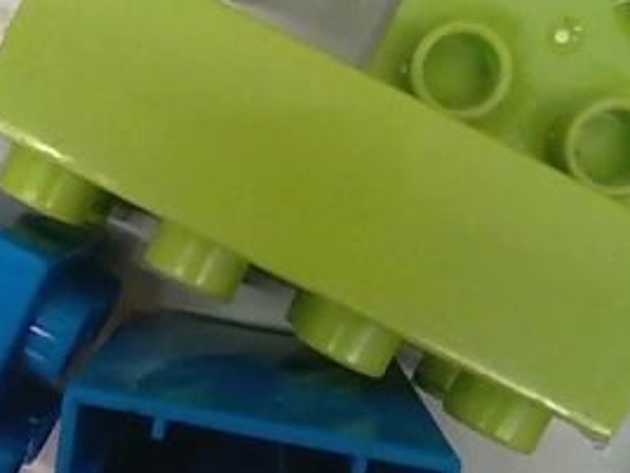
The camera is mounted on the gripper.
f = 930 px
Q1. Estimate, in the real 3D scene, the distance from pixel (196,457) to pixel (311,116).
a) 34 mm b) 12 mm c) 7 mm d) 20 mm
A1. a

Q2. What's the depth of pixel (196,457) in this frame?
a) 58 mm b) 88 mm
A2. b

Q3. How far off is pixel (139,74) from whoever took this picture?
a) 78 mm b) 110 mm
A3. a

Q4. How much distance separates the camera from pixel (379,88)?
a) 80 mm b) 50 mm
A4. a

